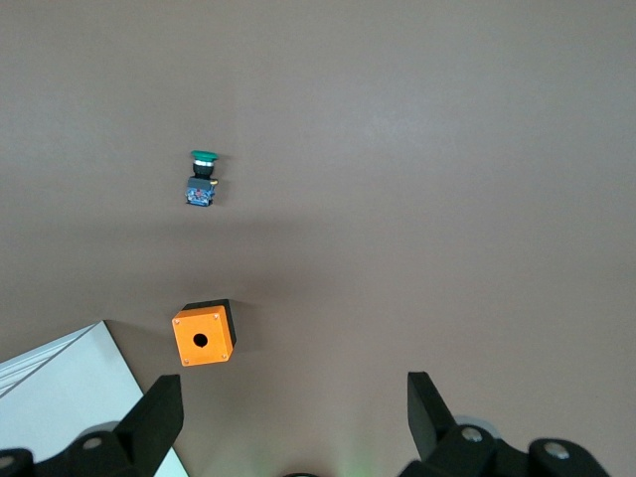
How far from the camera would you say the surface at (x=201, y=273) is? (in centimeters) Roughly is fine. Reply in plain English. From the lens, the surface at (x=201, y=273) is about 62 centimeters away.
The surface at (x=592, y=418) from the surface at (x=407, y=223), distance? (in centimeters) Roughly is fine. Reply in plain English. A string stretched from the surface at (x=592, y=418) to the surface at (x=407, y=223) would measure 49 centimeters.
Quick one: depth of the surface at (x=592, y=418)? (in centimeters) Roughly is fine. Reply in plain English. The surface at (x=592, y=418) is at a depth of 67 centimeters.
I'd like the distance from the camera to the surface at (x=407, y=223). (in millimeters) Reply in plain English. The distance between the lens and the surface at (x=407, y=223) is 600 millimeters.
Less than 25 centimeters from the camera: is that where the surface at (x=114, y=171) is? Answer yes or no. no
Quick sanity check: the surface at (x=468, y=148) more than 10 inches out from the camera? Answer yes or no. yes
